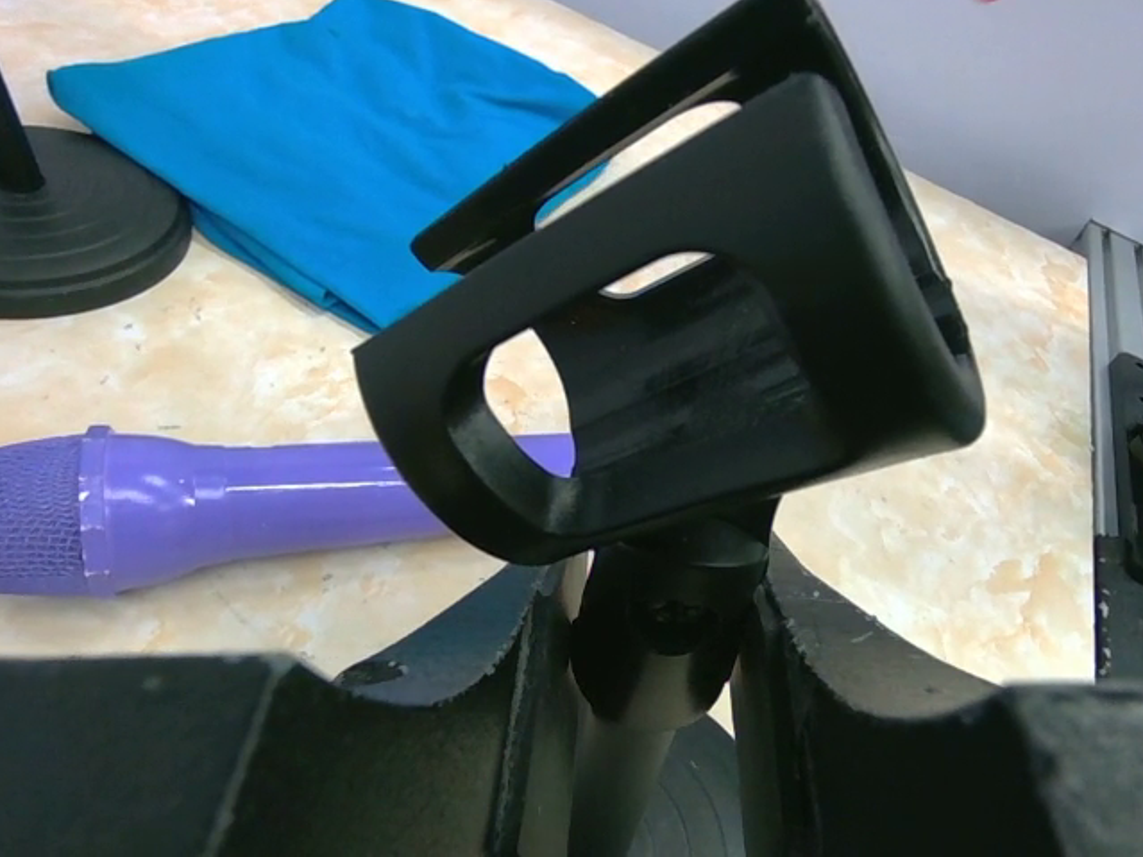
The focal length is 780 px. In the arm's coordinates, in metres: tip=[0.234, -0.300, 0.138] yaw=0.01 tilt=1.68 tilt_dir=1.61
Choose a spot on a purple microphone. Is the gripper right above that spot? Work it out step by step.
Purple microphone: at (99, 512)
Spot straight below the gripper: (553, 782)
Offset right in the image ≈ -0.133 m
Offset up in the image ≈ 0.036 m
Image right, in the arm's axes = (cos(yaw), sin(yaw)) = (cos(0.01), sin(0.01)) = (1.000, 0.010)
Image up, in the arm's axes = (-sin(yaw), cos(yaw)) = (-0.010, 1.000)
Move = offset right × image right + offset up × image up = -0.133 × (1.000, 0.010) + 0.036 × (-0.010, 1.000) = (-0.133, 0.035) m
Target = tip + move = (0.234, -0.300) + (-0.133, 0.035) = (0.101, -0.265) m
Length of the move = √((-0.133)² + 0.035²) = 0.138 m
Lined up (within 0.02 m)? 0.138 ≥ 0.02, so no
